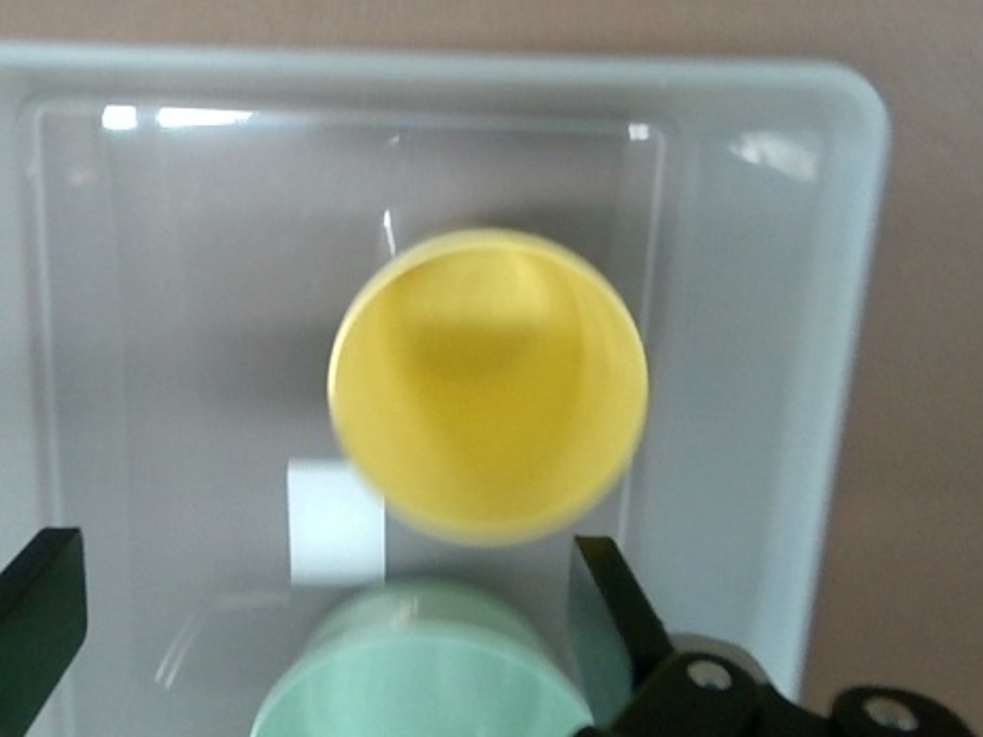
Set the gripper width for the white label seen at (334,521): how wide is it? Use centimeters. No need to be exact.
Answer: 4 cm
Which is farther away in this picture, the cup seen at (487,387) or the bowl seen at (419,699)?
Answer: That's the bowl.
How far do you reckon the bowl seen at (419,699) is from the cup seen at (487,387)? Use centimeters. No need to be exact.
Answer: They're about 14 cm apart.
